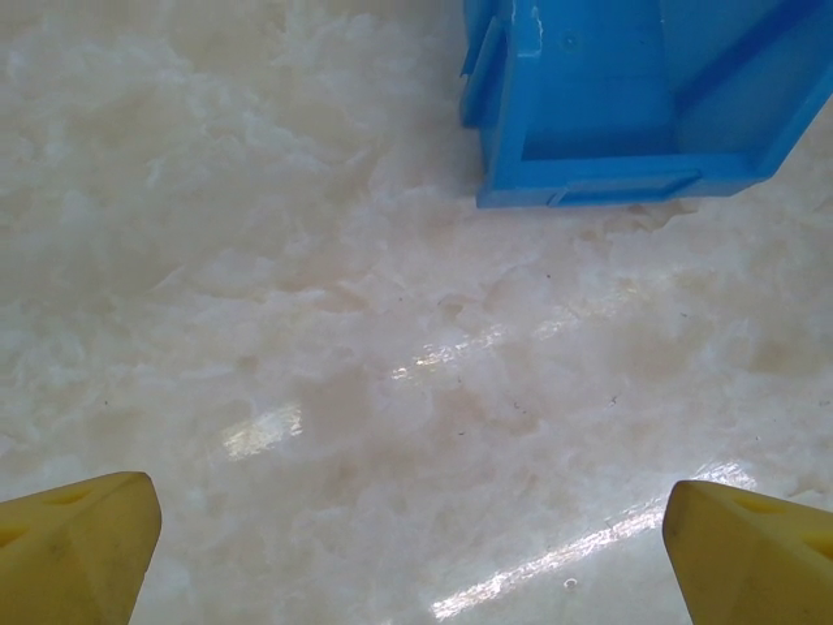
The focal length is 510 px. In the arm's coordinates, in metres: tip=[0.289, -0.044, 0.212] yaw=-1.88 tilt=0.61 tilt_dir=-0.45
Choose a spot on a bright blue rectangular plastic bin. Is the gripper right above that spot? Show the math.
Bright blue rectangular plastic bin: pixel (600, 100)
Going straight down, the gripper lands at: (377, 428)
Error right in the image ≈ 0.138 m
Error up in the image ≈ 0.206 m
Image right, in the arm's axes = (cos(yaw), sin(yaw)) = (cos(-1.88), sin(-1.88)) = (-0.304, -0.953)
Image up, in the arm's axes = (-sin(yaw), cos(yaw)) = (0.953, -0.304)
Move = error right × image right + error up × image up = 0.138 × (-0.304, -0.953) + 0.206 × (0.953, -0.304) = (0.154, -0.194) m
Target = tip + move = (0.289, -0.044) + (0.154, -0.194) = (0.443, -0.238) m
Distance to move = √(0.154² + (-0.194)²) = 0.248 m
Lined up (within 0.02 m)? 0.248 ≥ 0.02, so no
